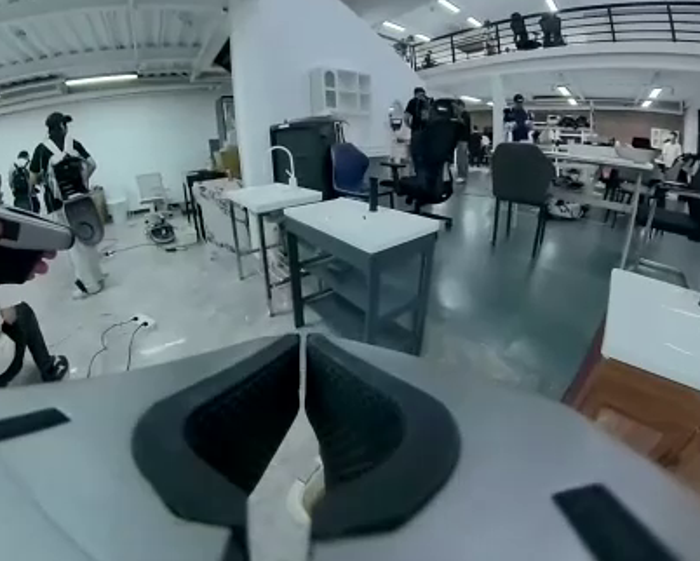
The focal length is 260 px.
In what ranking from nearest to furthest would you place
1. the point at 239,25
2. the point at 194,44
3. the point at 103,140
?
the point at 239,25, the point at 194,44, the point at 103,140

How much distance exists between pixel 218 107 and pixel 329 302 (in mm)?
3682

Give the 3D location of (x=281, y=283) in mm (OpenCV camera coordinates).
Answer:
(-450, 26, 1726)

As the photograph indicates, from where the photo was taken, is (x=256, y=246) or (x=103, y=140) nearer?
(x=256, y=246)

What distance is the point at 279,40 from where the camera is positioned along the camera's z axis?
2260 mm

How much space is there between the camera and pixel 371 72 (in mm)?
3269

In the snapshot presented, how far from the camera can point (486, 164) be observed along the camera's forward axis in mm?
5222

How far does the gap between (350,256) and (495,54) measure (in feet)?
19.95

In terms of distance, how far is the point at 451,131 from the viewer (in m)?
1.77

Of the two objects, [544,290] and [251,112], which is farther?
[251,112]

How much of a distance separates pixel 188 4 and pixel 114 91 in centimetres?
311.0

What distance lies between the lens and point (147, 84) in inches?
120.37

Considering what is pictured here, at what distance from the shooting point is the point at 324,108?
292.6cm

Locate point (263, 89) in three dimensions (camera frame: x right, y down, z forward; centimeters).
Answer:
(-76.0, -172.6, 190.8)

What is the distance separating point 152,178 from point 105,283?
2.57 meters

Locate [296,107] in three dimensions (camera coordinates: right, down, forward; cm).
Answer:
(-62.2, -214.5, 277.1)

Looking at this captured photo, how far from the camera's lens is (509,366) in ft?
3.40

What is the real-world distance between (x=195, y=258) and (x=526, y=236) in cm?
322.1

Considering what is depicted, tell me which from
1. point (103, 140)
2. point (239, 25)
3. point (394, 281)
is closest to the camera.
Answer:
point (394, 281)

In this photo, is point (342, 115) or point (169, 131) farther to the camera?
point (169, 131)

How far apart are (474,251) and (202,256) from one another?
8.556 feet

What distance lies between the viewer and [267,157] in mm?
2179

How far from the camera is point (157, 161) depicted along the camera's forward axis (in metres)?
4.01
